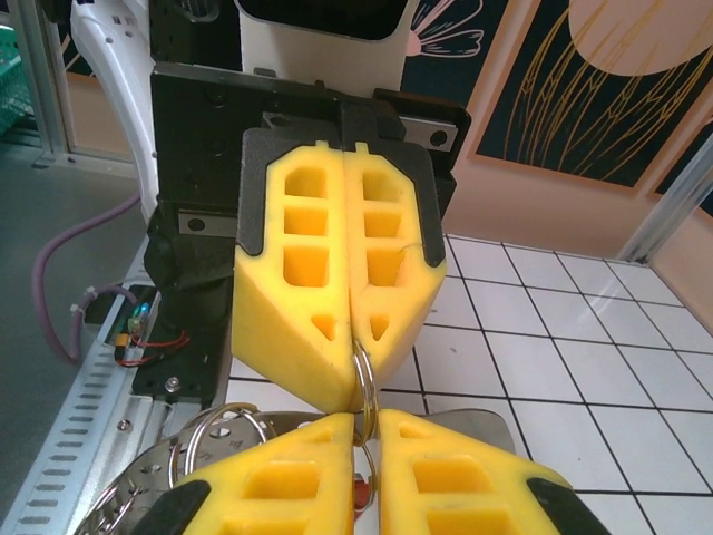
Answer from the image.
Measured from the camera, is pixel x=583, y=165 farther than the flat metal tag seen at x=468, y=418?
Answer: yes
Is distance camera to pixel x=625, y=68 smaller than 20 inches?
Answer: no
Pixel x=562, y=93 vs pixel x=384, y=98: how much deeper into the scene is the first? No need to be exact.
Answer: About 20 inches further away.
